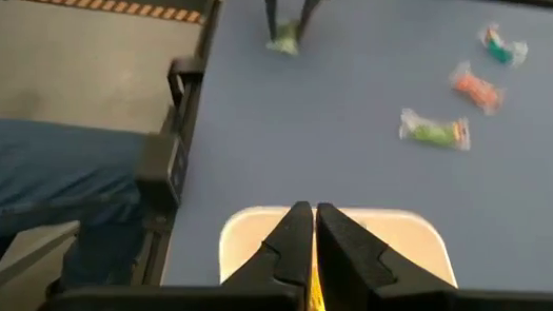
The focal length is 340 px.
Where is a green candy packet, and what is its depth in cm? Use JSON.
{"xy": [447, 134], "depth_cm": 37.6}
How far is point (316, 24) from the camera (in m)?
0.47
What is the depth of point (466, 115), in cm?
40.7
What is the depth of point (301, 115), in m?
0.37
